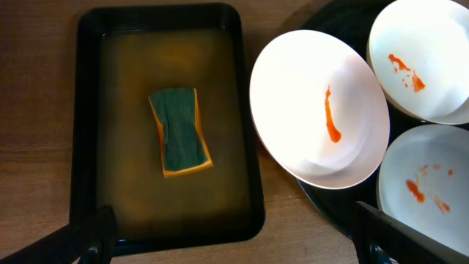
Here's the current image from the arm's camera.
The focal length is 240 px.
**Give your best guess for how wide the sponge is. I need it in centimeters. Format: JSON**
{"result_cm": 4.7}

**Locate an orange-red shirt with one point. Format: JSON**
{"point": null}

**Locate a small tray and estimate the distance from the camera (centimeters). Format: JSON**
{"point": [85, 110], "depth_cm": 26.6}

